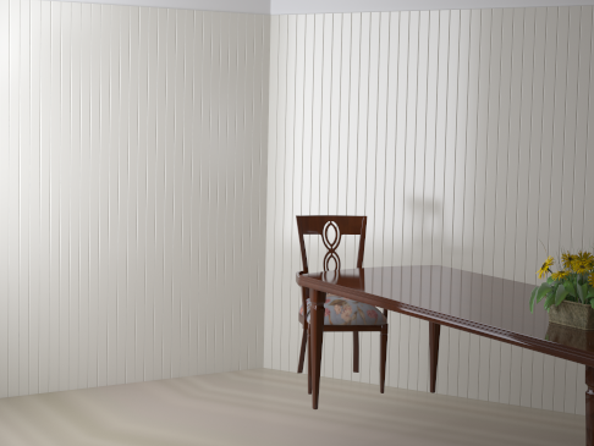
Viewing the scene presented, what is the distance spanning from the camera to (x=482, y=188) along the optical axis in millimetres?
5448

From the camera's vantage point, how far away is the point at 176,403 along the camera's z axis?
5.26m

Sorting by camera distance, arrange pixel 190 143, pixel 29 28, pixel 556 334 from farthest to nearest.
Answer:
pixel 190 143 → pixel 29 28 → pixel 556 334

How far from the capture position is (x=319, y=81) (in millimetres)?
5765

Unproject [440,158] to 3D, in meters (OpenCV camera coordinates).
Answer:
(0.72, -0.33, 5.53)

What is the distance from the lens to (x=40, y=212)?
526 cm

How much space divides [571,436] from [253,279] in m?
1.88

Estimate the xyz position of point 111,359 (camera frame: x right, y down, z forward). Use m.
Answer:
(-0.96, 0.71, 5.55)

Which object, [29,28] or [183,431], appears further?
[29,28]

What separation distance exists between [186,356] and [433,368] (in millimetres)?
1531

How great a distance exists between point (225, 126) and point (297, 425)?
169cm

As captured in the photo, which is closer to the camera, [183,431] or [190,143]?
[183,431]

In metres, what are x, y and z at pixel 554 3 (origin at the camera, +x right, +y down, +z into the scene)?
(1.22, -1.05, 5.23)

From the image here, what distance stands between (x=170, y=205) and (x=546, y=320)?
253 centimetres

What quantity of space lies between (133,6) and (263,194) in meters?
1.26

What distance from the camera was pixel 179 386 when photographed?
5.58 m

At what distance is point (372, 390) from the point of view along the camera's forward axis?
223 inches

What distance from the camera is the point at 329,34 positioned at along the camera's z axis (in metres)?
5.72

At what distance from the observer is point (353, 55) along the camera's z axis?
5671 mm

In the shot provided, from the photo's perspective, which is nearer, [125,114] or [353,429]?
[353,429]

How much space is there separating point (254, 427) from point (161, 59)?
76.2 inches

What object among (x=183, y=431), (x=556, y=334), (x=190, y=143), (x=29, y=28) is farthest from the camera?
(x=190, y=143)

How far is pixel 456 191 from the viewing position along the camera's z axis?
550 centimetres
